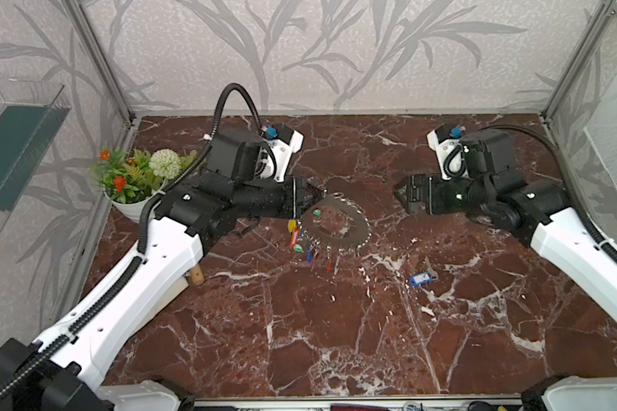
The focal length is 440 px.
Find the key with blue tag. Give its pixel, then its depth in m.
(425, 277), 0.927 m
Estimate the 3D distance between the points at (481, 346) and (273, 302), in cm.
41.1
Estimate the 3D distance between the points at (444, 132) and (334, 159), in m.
0.455
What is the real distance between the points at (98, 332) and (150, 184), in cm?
55.4
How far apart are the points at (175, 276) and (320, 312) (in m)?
0.449
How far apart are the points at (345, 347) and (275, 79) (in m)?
0.696
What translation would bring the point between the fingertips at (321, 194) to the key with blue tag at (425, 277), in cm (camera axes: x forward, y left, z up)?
17.2, -21.7, -19.0
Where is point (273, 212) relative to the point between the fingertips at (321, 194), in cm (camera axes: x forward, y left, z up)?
-8.9, 7.2, -1.8
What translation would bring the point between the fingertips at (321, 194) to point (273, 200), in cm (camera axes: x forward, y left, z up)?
-9.9, 7.2, 0.0
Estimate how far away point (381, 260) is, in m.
0.963
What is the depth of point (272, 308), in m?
0.893
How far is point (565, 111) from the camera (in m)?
1.230
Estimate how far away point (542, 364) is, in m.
0.822
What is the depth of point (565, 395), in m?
0.610
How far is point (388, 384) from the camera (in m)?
0.802
